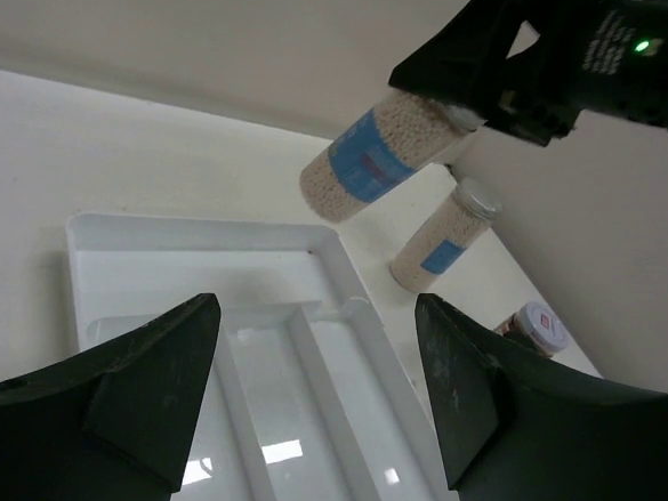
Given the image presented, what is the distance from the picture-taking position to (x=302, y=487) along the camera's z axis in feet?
1.09

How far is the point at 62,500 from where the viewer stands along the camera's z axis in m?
0.07

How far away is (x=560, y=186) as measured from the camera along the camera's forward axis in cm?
78.7

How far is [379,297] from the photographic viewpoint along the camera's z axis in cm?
53.3

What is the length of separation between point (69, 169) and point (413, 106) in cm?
34.2

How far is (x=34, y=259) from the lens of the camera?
13.85 inches

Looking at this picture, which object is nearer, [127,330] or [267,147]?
[127,330]

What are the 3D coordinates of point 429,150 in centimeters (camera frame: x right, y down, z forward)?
(6.7, -7.0, 31.1)

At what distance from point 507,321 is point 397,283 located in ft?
0.45

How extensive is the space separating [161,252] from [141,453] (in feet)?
1.15

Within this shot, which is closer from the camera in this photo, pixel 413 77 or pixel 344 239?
pixel 413 77

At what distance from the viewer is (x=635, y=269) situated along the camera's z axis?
0.69 meters

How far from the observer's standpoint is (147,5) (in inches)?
20.07

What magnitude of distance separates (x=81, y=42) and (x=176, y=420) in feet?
1.84

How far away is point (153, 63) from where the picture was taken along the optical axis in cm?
56.6

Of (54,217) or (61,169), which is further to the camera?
(61,169)

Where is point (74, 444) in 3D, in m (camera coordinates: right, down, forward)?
(-0.039, 0.030, 0.066)

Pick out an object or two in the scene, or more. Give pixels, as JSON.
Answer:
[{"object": "blue label band", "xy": [372, 162]}]
